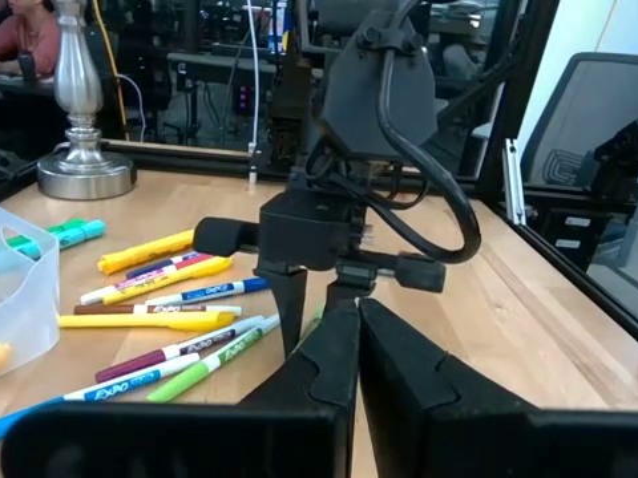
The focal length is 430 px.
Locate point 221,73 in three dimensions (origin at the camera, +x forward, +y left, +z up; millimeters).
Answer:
(1289, 296, 498)

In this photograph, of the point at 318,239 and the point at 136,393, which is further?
the point at 136,393

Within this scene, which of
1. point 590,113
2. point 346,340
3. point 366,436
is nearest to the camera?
point 346,340

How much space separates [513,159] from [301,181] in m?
0.558

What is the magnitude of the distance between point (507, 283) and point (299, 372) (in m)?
0.493

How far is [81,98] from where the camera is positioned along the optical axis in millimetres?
574

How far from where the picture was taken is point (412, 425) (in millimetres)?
63

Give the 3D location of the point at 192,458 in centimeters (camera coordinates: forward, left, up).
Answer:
(3.5, 1.1, -1.9)

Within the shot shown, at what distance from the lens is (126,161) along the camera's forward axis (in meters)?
0.644

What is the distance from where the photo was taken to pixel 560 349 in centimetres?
39.8

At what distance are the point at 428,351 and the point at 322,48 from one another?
0.859 feet

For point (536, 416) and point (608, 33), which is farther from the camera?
point (608, 33)

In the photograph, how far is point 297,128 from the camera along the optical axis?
0.699 metres

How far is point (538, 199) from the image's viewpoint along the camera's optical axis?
2.603ft

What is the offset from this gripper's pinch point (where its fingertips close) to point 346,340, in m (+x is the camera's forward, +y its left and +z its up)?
(-0.030, 0.002, 0.001)

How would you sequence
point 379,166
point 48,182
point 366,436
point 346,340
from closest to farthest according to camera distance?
point 346,340
point 379,166
point 366,436
point 48,182

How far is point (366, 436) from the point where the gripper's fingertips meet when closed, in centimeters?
20.7

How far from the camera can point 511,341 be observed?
40.0 cm

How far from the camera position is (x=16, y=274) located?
355 mm

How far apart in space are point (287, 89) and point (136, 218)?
291 millimetres

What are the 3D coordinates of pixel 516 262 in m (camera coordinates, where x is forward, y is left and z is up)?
(0.565, -0.257, -0.030)

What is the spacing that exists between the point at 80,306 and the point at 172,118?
2.330 m

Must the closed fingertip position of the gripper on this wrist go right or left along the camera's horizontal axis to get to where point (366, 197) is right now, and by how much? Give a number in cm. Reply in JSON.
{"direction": "right", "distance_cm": 2.4}

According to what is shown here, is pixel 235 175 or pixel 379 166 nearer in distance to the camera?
pixel 379 166

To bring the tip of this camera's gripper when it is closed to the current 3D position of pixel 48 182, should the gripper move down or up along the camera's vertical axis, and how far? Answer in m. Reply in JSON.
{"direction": "up", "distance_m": 0.098}

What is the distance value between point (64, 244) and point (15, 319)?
0.627 feet

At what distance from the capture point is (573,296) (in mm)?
495
